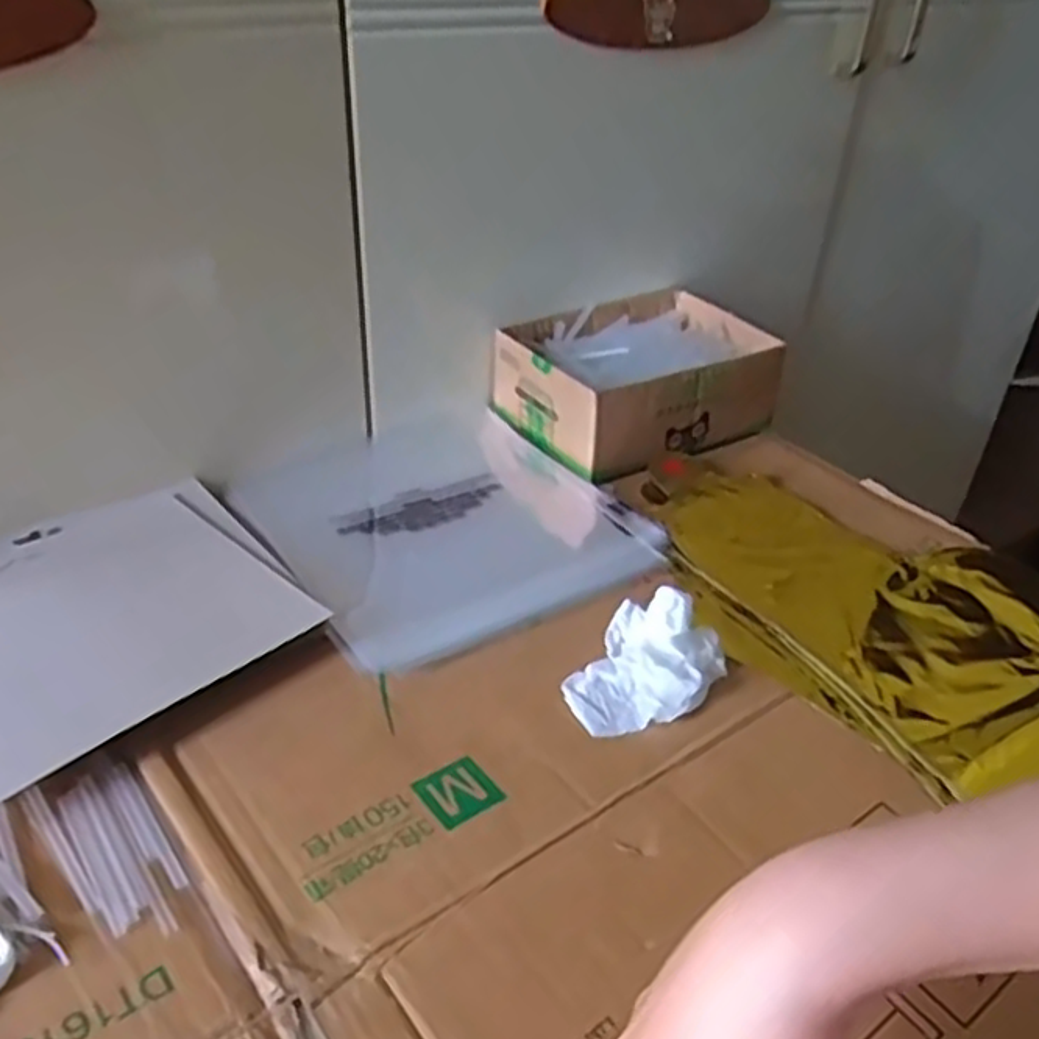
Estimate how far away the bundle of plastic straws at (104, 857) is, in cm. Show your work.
Endpoints: (85, 762), (175, 930)
True size ≈ 8.1 cm
Size in pixels = sqrt((175 - 85)^2 + (930 - 762)^2) = 191 px
Focal length ≈ 960 px
Depth = focal length * true size / size in pixels = 960 * 8.1 / 191 = 40.7 cm
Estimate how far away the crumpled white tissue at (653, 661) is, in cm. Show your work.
Endpoints: (580, 725), (714, 631)
True size ≈ 8.5 cm
Size in pixels = sqrt((714 - 580)^2 + (725 - 631)^2) = 164 px
Depth = focal length * true size / size in pixels = 960 * 8.5 / 164 = 49.8 cm
